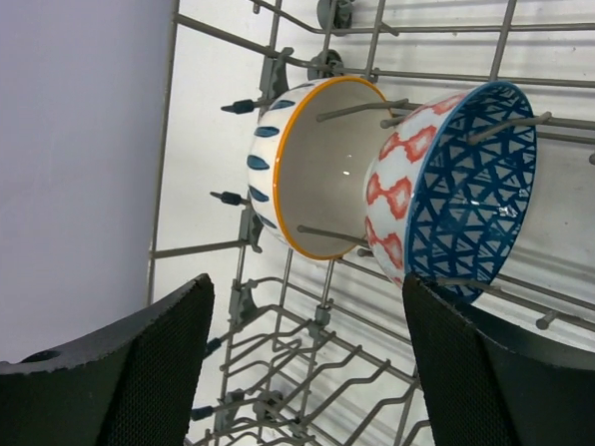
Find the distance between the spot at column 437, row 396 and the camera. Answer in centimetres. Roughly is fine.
The depth is 11 centimetres.
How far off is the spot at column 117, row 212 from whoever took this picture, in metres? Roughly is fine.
It's 0.57 metres away.
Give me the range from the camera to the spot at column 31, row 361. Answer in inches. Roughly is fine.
That's 3 inches.
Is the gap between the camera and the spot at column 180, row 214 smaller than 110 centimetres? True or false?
True.
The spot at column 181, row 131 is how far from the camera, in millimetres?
Maybe 457 millimetres.
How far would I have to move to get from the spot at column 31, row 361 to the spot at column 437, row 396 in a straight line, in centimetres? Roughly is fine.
10 centimetres
